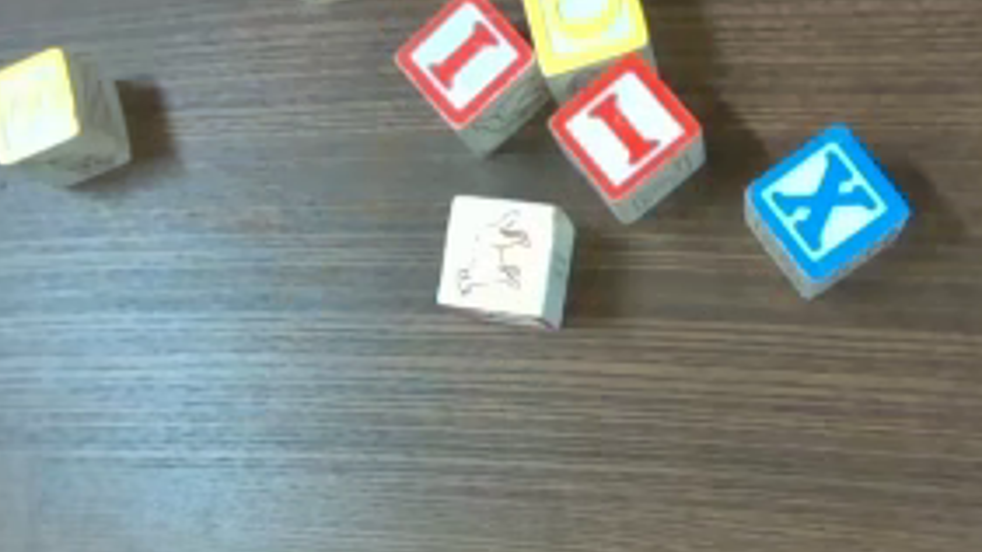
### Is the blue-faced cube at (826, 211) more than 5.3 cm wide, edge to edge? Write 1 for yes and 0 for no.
0

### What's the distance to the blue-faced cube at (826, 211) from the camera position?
28.3 cm

